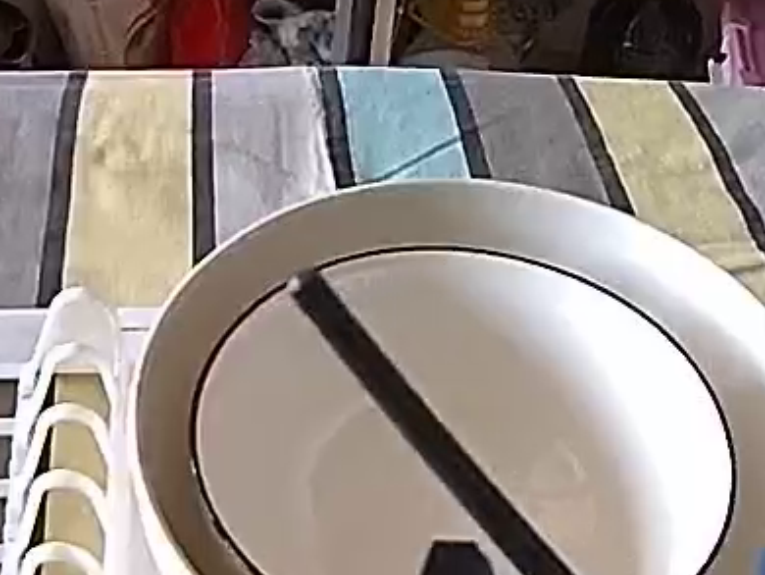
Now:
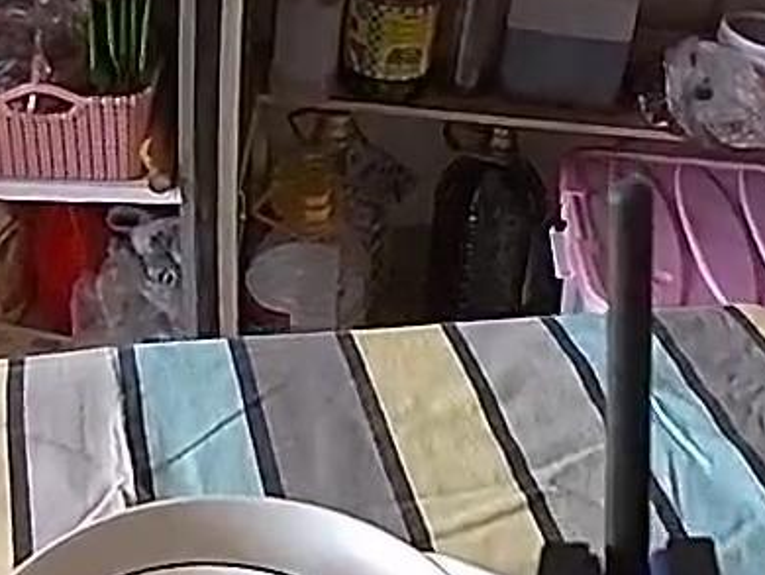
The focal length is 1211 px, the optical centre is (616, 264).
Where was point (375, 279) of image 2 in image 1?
hidden
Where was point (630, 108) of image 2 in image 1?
out of view
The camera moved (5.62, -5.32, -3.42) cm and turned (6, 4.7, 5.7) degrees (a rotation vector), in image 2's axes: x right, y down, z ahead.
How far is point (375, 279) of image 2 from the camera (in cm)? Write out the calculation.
Same point in image 1: hidden, so can't triangulate
Depth by eye ≈ 157.2 cm
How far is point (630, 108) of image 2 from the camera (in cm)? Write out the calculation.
Same point in image 1: out of view, so can't triangulate
Depth by eye ≈ 154.3 cm
